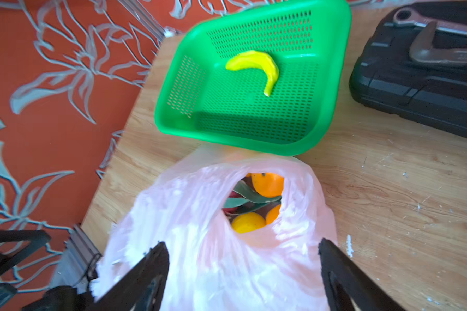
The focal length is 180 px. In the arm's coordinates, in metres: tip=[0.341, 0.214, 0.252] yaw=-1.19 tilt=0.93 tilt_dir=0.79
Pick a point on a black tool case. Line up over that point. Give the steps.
Black tool case: at (423, 79)
Where the gripper would land: (309, 229)
Error right in the image ~ 0.167 m
Error up in the image ~ 0.168 m
Image right, in the arm's axes = (cos(yaw), sin(yaw)) = (cos(-1.19), sin(-1.19)) = (0.372, -0.928)
Image up, in the arm's axes = (-sin(yaw), cos(yaw)) = (0.928, 0.372)
Move = error right * image right + error up * image up = 0.167 * (0.372, -0.928) + 0.168 * (0.928, 0.372) = (0.218, -0.092) m
Target = tip + move = (0.341, 0.214) + (0.218, -0.092) = (0.559, 0.122) m
Length of the move = sqrt(0.218**2 + (-0.092)**2) = 0.237 m
Lined up before moving (within 0.02 m)? 0.237 >= 0.02, so no
